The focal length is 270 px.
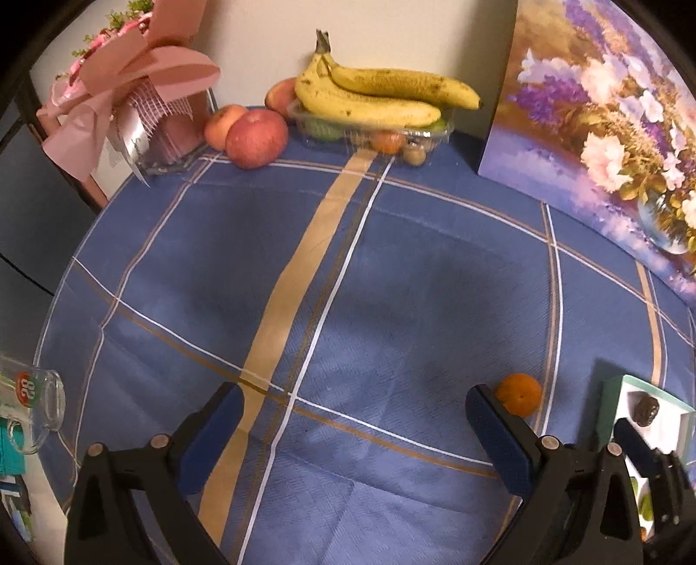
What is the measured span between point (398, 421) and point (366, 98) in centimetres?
32.2

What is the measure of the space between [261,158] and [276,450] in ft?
0.95

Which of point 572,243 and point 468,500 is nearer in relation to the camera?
point 468,500

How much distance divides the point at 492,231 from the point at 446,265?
70 mm

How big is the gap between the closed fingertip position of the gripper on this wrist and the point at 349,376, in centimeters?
5.6

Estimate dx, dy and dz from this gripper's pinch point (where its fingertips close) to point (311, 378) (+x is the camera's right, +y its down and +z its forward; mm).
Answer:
(-29, 17, 54)

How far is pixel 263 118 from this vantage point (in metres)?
0.24

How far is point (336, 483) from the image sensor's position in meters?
0.16

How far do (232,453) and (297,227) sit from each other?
0.20 metres

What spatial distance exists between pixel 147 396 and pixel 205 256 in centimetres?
14.5

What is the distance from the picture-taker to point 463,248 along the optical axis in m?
0.22

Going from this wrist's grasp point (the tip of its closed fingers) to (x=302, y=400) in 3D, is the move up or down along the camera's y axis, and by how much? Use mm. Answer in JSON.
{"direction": "down", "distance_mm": 33}

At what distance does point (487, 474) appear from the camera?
0.500 feet

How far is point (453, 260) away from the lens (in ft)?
0.71

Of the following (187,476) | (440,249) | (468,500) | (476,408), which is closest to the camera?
(187,476)

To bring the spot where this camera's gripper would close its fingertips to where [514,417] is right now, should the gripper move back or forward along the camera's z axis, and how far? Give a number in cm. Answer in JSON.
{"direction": "back", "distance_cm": 5.5}

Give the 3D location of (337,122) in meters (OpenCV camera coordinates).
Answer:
(-0.015, -0.197, 0.237)

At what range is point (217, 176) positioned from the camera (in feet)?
0.91

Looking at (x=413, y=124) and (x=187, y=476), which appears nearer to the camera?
(x=187, y=476)

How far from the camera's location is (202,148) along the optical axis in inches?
11.75

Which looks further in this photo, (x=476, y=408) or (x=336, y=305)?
(x=336, y=305)

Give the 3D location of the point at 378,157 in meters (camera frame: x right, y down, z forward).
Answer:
(0.031, -0.173, 0.276)

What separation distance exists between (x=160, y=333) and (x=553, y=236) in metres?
0.42

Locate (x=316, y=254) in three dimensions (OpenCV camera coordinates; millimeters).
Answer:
(-30, -44, 223)

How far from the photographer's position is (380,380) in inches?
7.20

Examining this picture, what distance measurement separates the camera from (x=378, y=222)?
0.23m

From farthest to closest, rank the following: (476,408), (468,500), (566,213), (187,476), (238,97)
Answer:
(238,97), (566,213), (468,500), (476,408), (187,476)
